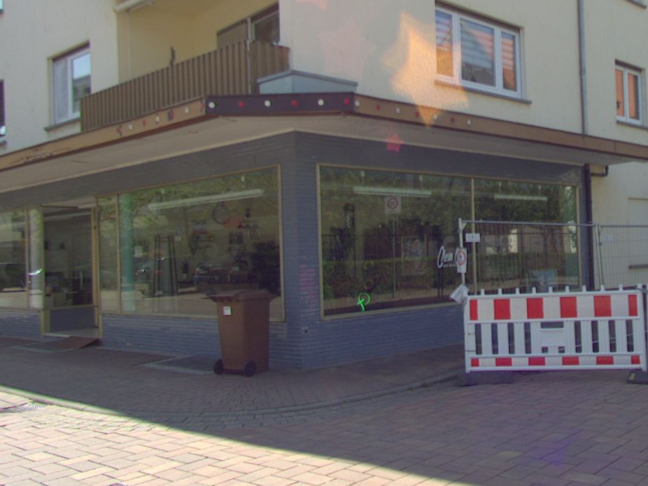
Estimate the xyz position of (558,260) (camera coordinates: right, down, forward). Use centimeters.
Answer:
(481, 36, 1363)

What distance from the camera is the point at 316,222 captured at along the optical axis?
945 centimetres

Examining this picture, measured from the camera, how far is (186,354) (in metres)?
11.2

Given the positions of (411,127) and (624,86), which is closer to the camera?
(411,127)

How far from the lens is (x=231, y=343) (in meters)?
9.06

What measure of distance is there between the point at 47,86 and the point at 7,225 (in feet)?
21.2

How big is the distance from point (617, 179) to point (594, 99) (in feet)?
5.93

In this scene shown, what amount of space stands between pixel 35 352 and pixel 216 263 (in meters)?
4.98

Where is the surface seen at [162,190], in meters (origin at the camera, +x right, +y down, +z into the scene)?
(-2.65, -0.86, 12.16)

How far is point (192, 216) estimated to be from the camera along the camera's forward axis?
675 inches

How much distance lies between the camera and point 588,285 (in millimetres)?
13457

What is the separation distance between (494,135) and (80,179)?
8.00 meters

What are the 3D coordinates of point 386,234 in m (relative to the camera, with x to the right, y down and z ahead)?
(1.41, -0.18, 15.38)

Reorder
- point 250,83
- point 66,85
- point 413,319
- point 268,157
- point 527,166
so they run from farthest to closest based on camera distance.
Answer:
point 66,85, point 527,166, point 413,319, point 268,157, point 250,83

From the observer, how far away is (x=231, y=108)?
8.23 metres

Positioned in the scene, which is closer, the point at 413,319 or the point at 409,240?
the point at 413,319

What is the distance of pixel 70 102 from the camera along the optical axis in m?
14.5

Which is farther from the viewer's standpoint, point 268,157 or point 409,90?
point 409,90

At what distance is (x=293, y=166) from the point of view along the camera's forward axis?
364 inches

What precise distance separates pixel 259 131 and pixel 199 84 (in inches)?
41.8

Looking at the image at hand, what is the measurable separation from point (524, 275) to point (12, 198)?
11058mm

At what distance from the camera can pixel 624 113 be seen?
14.8 metres

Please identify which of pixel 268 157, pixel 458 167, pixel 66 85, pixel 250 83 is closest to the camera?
pixel 250 83
